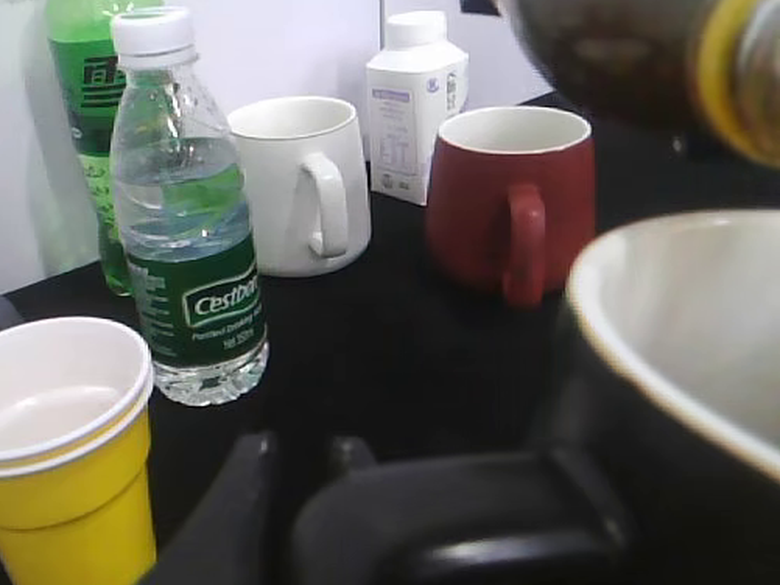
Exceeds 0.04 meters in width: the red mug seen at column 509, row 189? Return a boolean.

true

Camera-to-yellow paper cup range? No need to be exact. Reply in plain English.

About 0.21 meters.

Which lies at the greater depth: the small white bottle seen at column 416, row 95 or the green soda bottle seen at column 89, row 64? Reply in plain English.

the small white bottle

